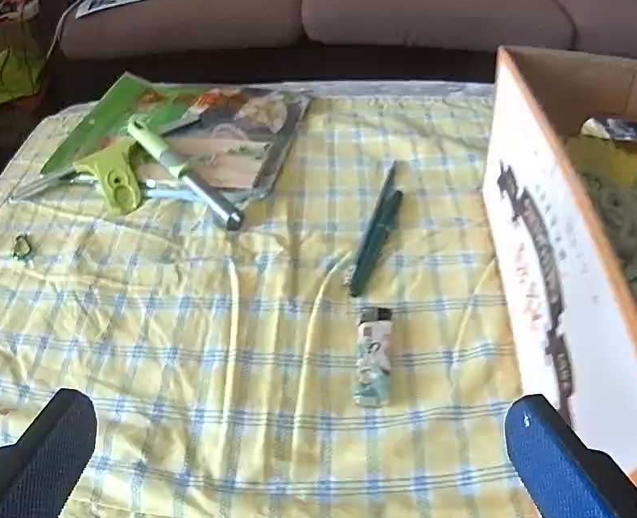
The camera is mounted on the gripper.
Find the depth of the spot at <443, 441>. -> About 0.294 m from the camera.
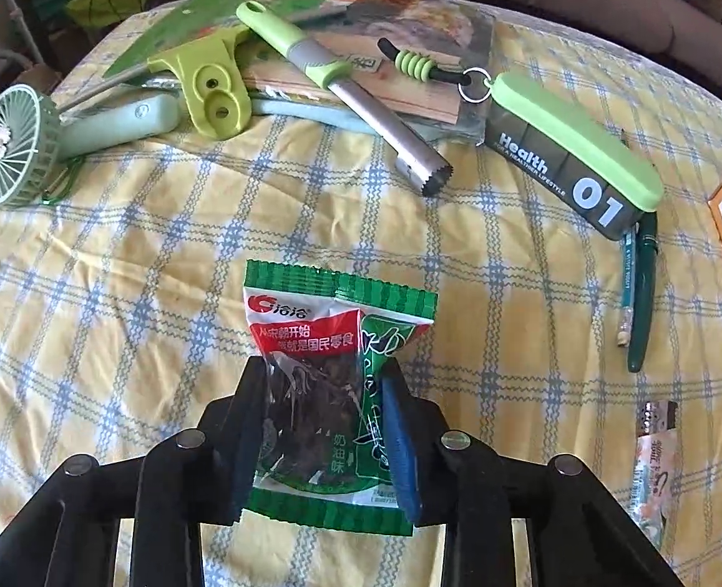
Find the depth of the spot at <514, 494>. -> About 0.070 m from the camera.
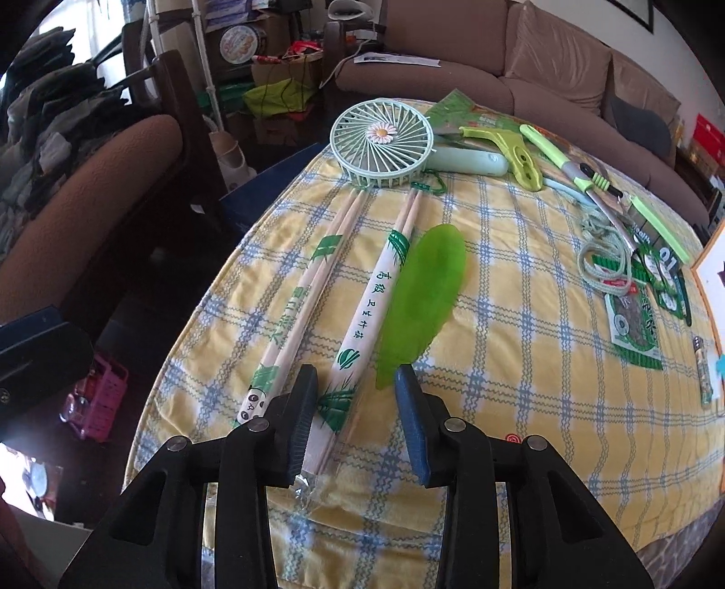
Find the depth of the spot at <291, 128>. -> About 0.985 m from the camera.
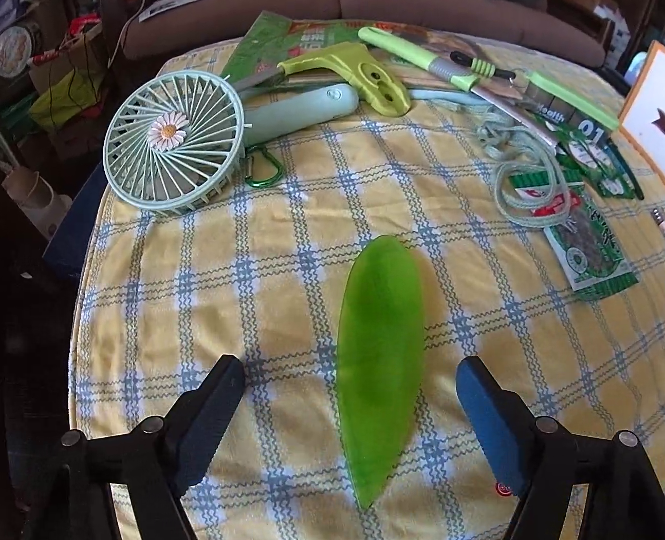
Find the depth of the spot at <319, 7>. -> About 0.627 m from the camera.
